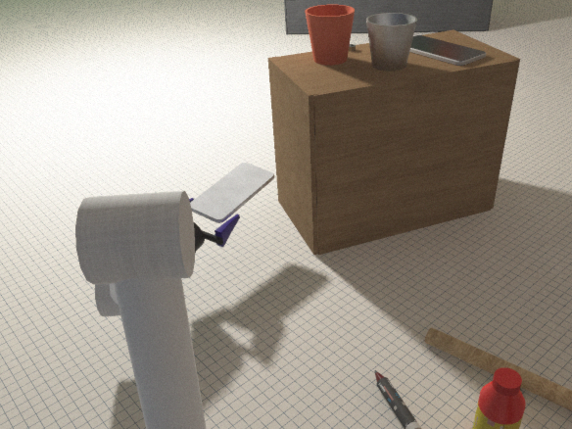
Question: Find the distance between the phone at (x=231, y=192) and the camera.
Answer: Depth: 38.6 inches.

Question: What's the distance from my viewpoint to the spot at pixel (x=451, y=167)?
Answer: The spot at pixel (x=451, y=167) sits about 40.3 inches away.

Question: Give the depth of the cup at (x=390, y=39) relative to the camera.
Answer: 35.4 inches from the camera.

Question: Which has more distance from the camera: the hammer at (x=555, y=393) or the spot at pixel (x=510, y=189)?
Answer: I'd go with the spot at pixel (x=510, y=189).

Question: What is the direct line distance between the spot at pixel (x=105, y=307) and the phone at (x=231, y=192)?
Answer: Best guess: 11.8 inches.

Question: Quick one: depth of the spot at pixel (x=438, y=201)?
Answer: Depth: 41.6 inches.

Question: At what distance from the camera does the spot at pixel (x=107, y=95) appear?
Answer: Approximately 69.6 inches.

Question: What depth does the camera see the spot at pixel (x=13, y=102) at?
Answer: 69.1 inches, roughly.

